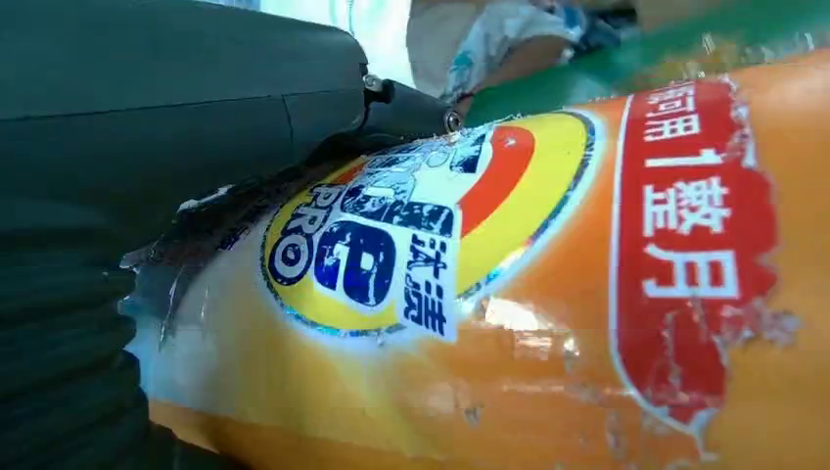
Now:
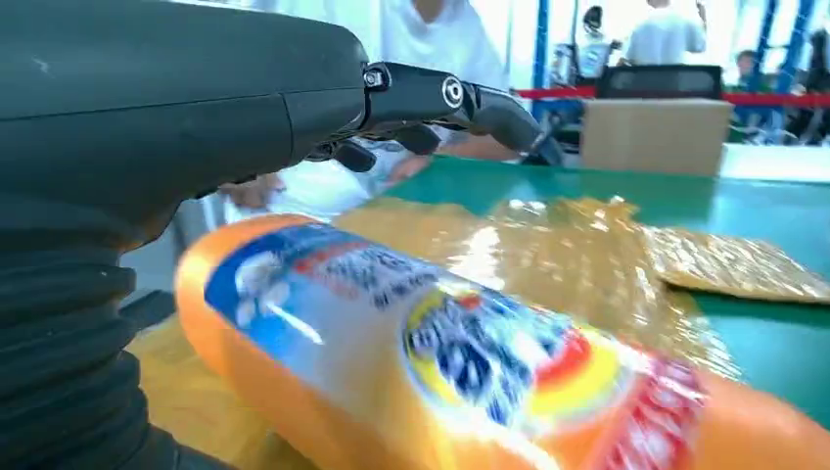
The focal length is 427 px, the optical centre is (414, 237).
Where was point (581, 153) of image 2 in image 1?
[635, 23]
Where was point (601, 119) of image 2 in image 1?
out of view
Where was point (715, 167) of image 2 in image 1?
out of view
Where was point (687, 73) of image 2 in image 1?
out of view
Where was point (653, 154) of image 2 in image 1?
out of view
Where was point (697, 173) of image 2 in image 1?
out of view
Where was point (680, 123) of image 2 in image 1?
out of view
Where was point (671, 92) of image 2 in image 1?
out of view
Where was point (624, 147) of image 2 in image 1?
out of view
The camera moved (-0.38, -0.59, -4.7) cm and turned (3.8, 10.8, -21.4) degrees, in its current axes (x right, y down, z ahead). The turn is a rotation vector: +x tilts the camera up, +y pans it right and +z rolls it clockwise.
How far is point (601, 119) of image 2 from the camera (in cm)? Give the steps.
Match in image 1: out of view, so can't triangulate
Depth ~ 69.6 cm
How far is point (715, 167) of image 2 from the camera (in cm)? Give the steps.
Match in image 1: out of view, so can't triangulate
Depth ~ 65.1 cm
